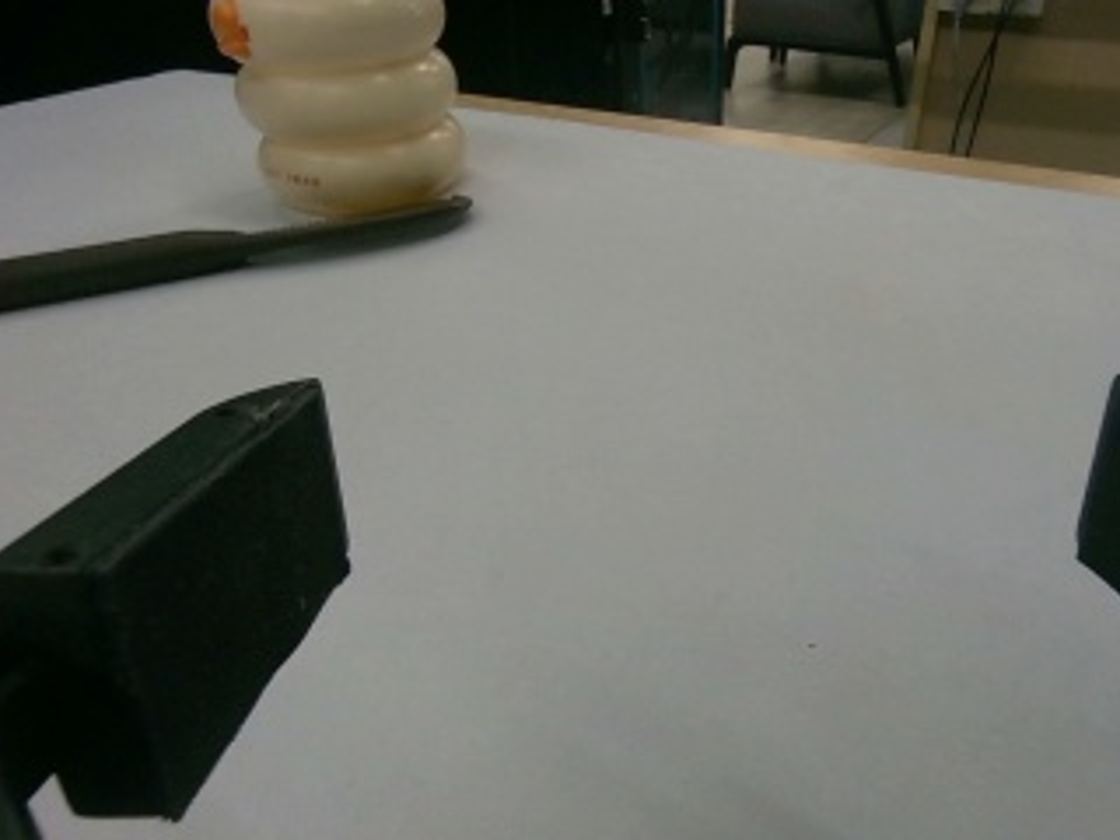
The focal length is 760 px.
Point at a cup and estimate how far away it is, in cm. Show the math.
Pixel: (348, 106)
Opposite edges: (239, 108), (453, 108)
Size in the image = 453 - 239 = 214 px
Physical size ≈ 9.6 cm
Depth = focal length · physical size / size in the image = 760 · 9.6 / 214 = 34.1 cm
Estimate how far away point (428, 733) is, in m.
0.149
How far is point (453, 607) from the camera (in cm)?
17.3
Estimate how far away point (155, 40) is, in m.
1.226
